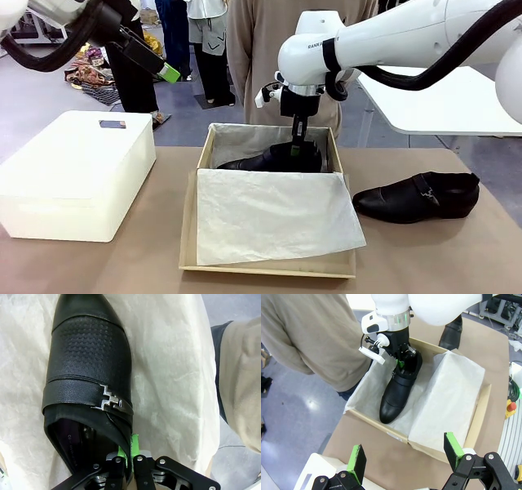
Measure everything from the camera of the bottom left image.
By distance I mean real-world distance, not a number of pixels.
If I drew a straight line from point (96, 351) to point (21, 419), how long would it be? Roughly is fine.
Roughly 13 centimeters.
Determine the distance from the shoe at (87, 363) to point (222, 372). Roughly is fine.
Roughly 33 centimeters.
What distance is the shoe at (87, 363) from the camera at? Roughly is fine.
Roughly 11 centimeters.
